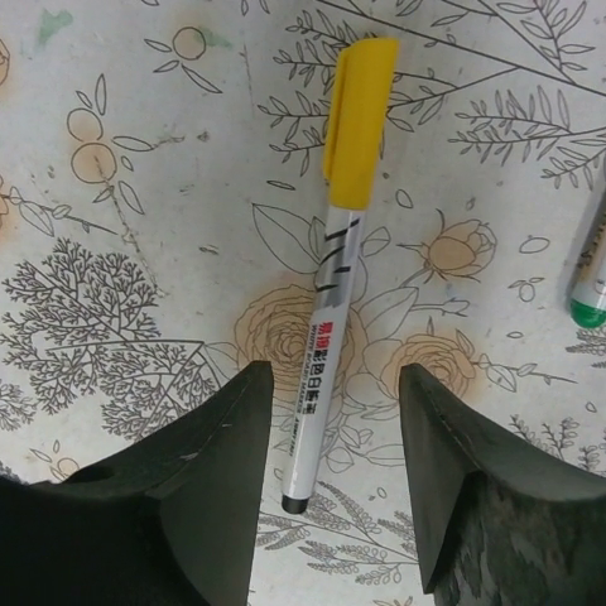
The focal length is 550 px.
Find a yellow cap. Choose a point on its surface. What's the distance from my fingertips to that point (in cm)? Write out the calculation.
Where the fingertips would meet: at (335, 376), depth ≈ 14.9 cm
Yellow cap: at (368, 57), depth ≈ 13.1 cm
Ahead = object depth - fingertip depth = 13.1 - 14.9 = -1.8 cm
Right of the fingertips ≈ 0.8 cm
Down from the fingertips ≈ -7.9 cm
Straight-line distance = √(ahead² + right² + down²) = √((-1.8)² + 0.8² + (-7.9)²) = 8.1 cm
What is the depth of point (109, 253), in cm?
15.9
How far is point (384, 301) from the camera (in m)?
0.16
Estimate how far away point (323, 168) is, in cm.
14.6
